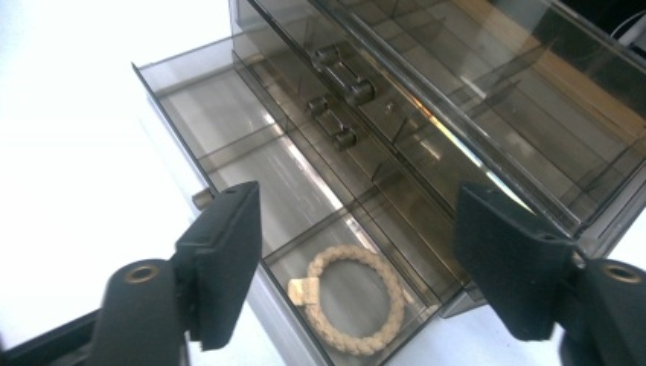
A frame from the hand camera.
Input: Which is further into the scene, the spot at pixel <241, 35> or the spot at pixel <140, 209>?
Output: My answer is the spot at pixel <241, 35>.
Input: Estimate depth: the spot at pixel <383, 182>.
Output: 17.3 centimetres or so.
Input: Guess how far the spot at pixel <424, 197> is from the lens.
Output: Somewhere near 15.2 centimetres.
